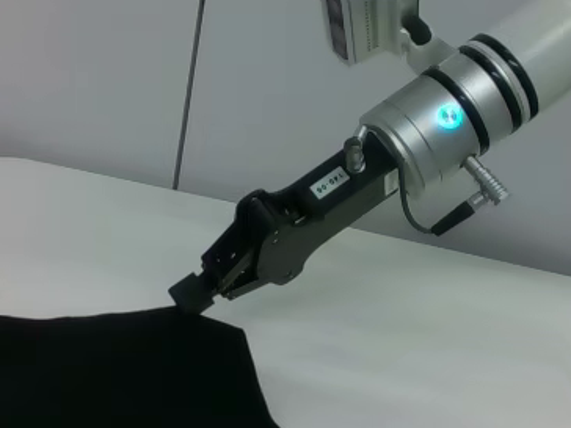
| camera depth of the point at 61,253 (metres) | 0.629 |
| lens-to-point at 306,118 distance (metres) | 0.790 |
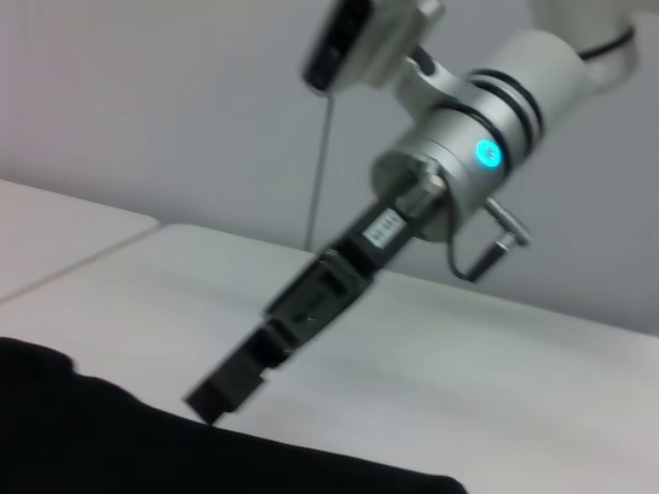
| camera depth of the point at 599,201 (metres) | 0.759 |
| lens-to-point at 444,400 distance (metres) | 0.530 |
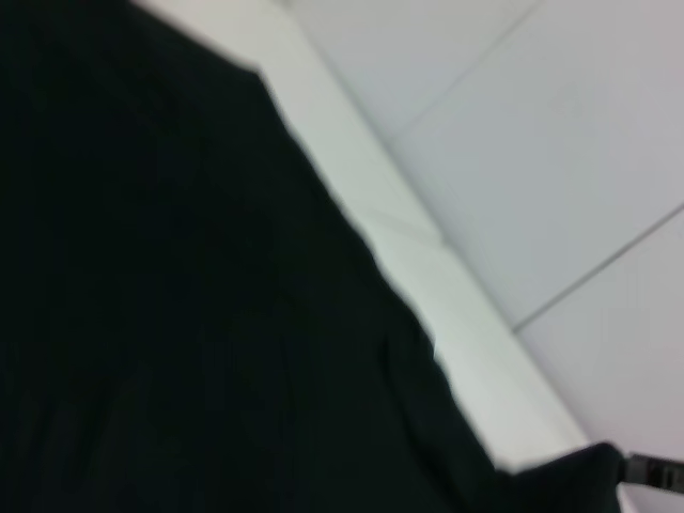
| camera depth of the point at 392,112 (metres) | 1.103 |
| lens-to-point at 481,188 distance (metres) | 1.014 |
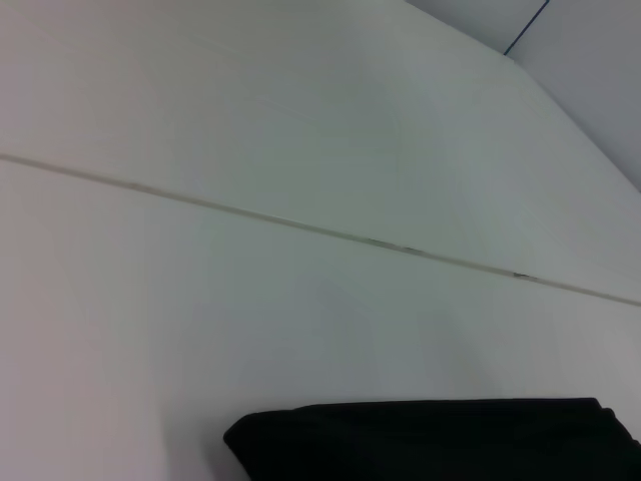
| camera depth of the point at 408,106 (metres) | 0.570 |
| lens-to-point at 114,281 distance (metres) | 0.233 |
